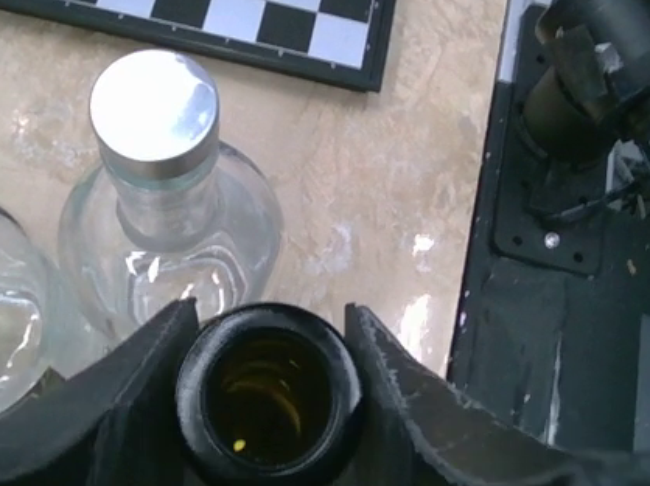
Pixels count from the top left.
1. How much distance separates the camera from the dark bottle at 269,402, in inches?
4.8 inches
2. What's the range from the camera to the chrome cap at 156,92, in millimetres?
172 millimetres
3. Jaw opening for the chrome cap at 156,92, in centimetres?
3.2 centimetres
